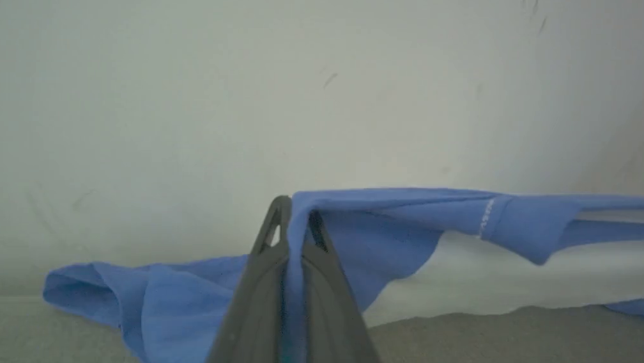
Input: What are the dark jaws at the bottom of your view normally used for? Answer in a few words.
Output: Gripping and holding things
Input: Compared with the spot at (160, 2), is the pale scuffed wall at (305, 64) farther from the camera?
Output: Yes
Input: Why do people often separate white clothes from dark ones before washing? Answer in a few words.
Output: To stop colours from running
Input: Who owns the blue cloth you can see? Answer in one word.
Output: Unknown
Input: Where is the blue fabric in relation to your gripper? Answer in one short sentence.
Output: The blue fabric is held between the gripper's jaws and hangs out to both sides.
